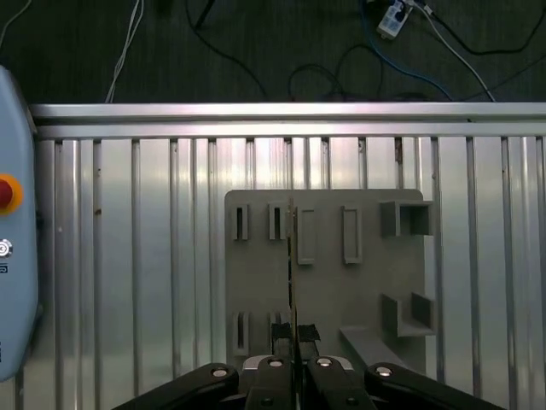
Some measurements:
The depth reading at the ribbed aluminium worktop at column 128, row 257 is 34.9 cm.
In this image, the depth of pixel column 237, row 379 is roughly 10.4 cm.
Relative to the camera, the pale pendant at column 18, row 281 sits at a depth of 30.6 cm.
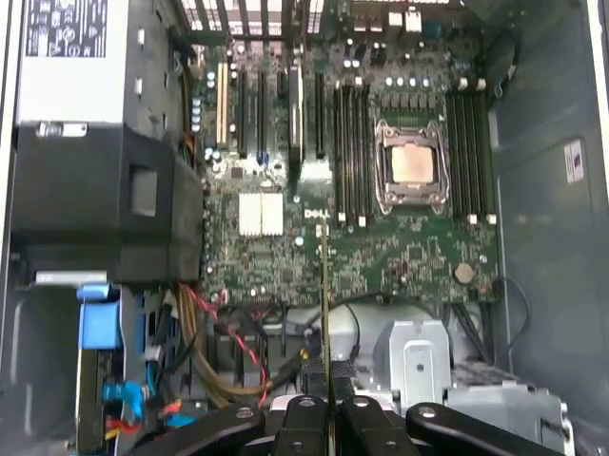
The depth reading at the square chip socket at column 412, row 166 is 39.4 cm.
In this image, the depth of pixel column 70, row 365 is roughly 30.2 cm.
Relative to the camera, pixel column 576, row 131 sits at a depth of 29.3 cm.
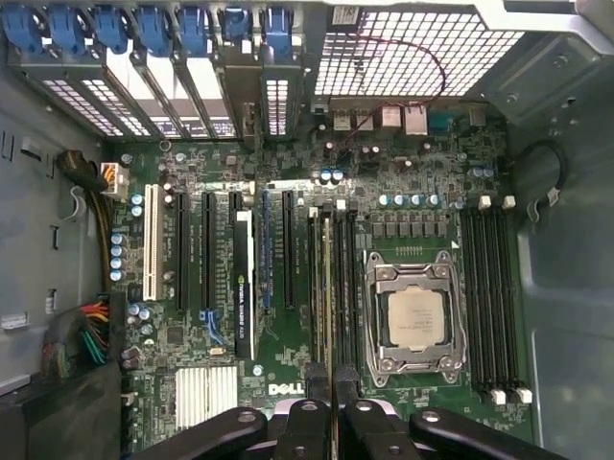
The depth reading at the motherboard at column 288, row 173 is 30.4 cm.
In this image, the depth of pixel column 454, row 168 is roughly 31.4 cm.
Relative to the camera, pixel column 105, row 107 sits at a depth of 23.9 cm.
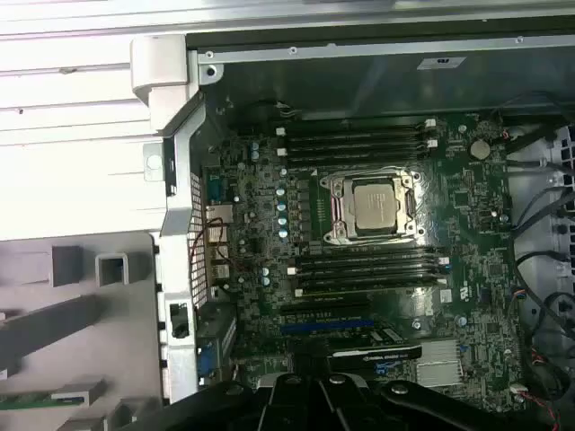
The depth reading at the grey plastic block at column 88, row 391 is 33.7 cm.
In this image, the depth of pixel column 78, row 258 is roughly 36.2 cm.
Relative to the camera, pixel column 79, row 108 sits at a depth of 37.6 cm.
